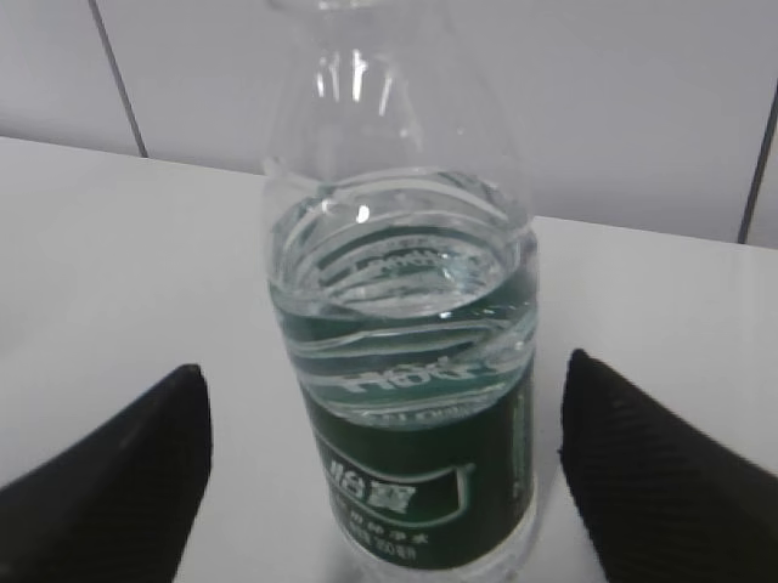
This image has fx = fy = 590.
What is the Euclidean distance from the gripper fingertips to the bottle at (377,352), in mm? Roughly 12mm
